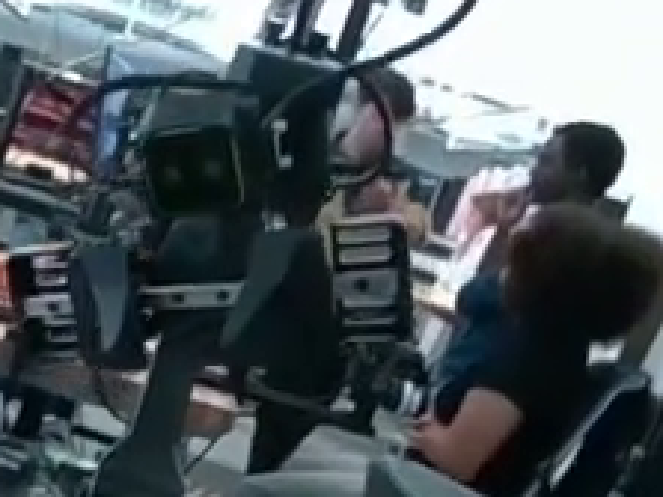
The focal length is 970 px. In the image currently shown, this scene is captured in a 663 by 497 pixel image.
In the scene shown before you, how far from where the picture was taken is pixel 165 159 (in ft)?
1.44

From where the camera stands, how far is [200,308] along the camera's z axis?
44.1 cm

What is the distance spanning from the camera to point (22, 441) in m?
2.79

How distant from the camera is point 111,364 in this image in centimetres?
40.7

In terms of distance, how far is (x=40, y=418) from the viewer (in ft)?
9.55

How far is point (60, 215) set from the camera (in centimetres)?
299.6

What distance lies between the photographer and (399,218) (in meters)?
0.45

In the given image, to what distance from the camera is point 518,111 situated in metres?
5.47
